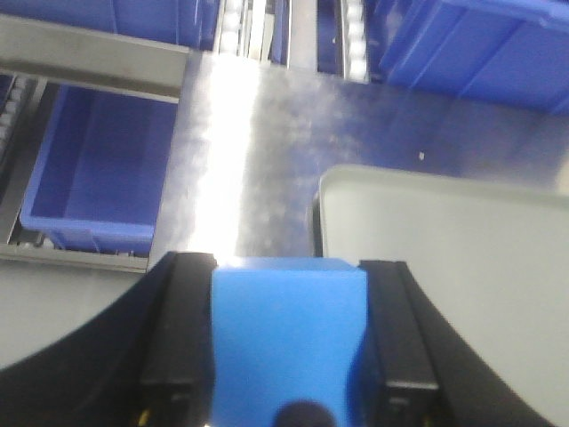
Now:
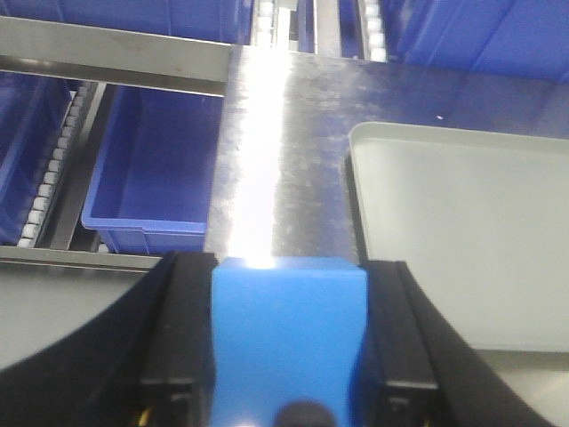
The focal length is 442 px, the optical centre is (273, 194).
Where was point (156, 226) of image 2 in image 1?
[105, 228]
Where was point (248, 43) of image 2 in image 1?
[211, 45]
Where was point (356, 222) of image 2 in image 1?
hidden
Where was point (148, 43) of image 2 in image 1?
[89, 40]
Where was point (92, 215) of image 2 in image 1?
[32, 214]
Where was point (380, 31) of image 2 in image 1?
[362, 38]
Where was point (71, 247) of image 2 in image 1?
[13, 240]
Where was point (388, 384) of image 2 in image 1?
on the gripper
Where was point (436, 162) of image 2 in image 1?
[416, 215]
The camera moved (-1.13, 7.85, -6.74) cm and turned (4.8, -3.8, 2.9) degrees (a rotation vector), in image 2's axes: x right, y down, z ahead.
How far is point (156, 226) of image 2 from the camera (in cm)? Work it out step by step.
Match in image 1: (105, 228)
Lens distortion: small
Corrected for the turn = (105, 228) rotated by (-4.8, 3.8, -2.9) degrees = (139, 272)
Disparity in y = 272 − 226 = 46 px
Pixels from centre = 272 − 194 = 78 px
Depth = (focal length × move down − pixels from centre × move ahead) / disparity = (442 × 7.85 − 78 × (-6.74)) / 46 = (3469.7 − (-525.72)) / 46 = 3995.42 / 46 = 86.9 cm
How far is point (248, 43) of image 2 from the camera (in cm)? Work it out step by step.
Match in image 1: (211, 45)
Lens distortion: small
Corrected for the turn = (211, 45) rotated by (-4.8, 3.8, -2.9) degrees = (235, 89)
Disparity in y = 89 − 43 = 46 px
Pixels from centre = 89 − 194 = -105 px
Depth = (focal length × move down − pixels from centre × move ahead) / disparity = (442 × 7.85 − (-105) × (-6.74)) / 46 = (3469.7 − 707.7) / 46 = 2762 / 46 = 60.0 cm
